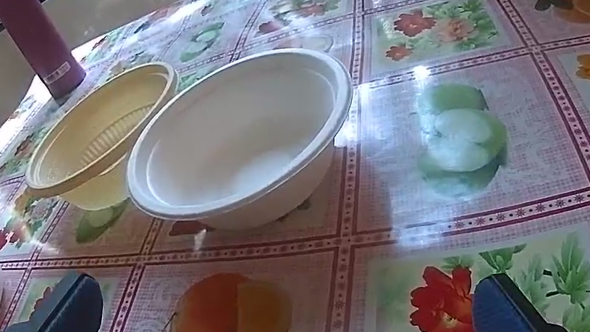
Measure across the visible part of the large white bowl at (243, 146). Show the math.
Real span ≈ 12.2 cm
Edges: (141, 208), (351, 82)
Span in pixels = √((351 − 141)² + (208 − 82)²) = 245 px
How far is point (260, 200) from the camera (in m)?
0.193
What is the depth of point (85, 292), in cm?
9.9
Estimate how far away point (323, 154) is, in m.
0.213
